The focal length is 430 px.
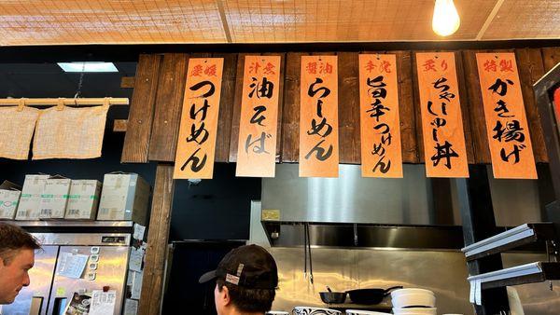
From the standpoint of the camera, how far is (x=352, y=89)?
3.61m

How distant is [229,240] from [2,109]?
4263mm

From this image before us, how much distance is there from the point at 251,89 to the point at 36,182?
4.15m

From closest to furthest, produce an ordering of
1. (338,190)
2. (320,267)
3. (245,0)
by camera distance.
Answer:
(245,0) < (338,190) < (320,267)

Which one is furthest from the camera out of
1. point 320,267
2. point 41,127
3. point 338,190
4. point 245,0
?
point 320,267

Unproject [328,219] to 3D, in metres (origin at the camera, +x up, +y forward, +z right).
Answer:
(-0.73, 5.11, 0.57)

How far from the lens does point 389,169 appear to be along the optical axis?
326cm

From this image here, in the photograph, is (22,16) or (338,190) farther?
(338,190)

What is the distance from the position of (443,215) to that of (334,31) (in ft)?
9.17

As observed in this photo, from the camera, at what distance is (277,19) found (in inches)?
131

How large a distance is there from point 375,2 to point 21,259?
9.31 ft

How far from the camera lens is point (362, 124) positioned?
343 cm

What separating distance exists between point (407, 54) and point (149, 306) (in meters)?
2.90

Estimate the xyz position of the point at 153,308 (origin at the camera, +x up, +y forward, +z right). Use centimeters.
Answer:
(-110, 316, -92)

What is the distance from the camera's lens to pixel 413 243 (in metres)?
6.03

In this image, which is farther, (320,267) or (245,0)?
(320,267)

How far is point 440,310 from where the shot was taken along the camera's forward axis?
6008mm

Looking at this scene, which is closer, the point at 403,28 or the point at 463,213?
the point at 403,28

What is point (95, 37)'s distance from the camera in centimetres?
362

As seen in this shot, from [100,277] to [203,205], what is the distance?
239cm

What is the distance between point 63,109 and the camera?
12.9ft

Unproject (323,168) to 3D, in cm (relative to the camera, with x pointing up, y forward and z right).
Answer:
(-8, 328, 33)

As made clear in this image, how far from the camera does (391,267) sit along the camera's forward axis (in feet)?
20.4
